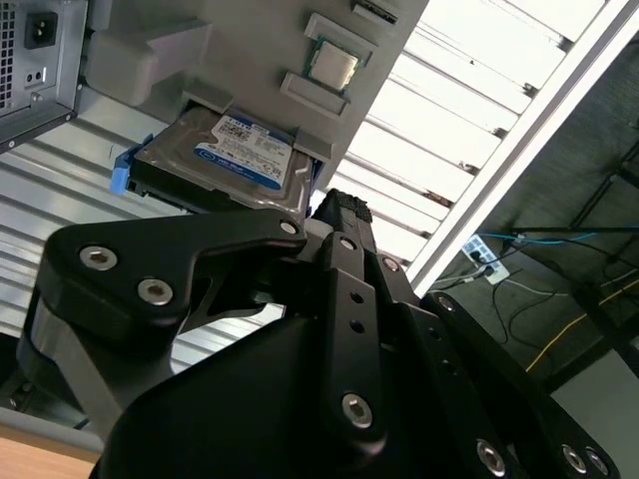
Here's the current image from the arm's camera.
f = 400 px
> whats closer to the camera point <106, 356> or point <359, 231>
point <106, 356>
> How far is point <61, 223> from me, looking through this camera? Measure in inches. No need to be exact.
around 17 inches
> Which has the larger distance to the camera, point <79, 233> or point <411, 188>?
point <411, 188>
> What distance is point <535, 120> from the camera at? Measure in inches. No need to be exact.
around 14 inches
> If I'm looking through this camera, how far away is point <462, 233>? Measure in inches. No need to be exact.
around 16 inches
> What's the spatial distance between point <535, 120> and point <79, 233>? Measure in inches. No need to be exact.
around 15 inches
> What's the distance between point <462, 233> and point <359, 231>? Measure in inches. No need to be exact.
around 12 inches
